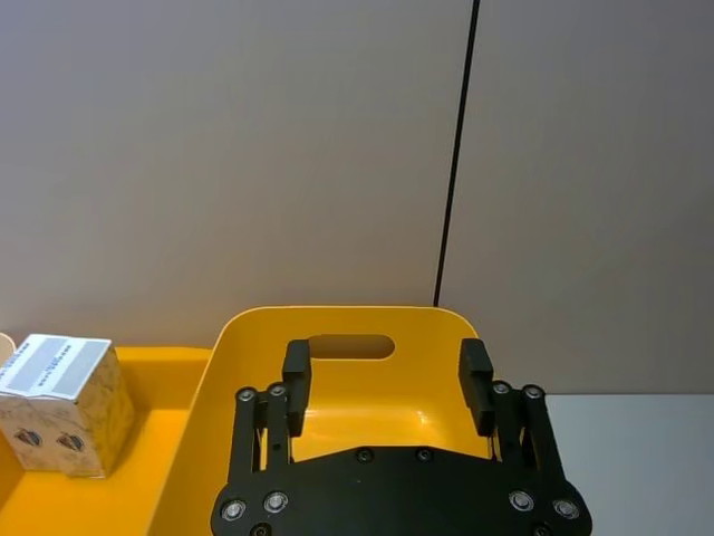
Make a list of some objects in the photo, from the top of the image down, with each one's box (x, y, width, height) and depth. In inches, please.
1. yellow plastic bin: [149, 307, 341, 229]; 16.5 in
2. small cardboard box: [0, 335, 134, 142]; 12.0 in
3. yellow plastic bin: [0, 348, 211, 188]; 15.6 in

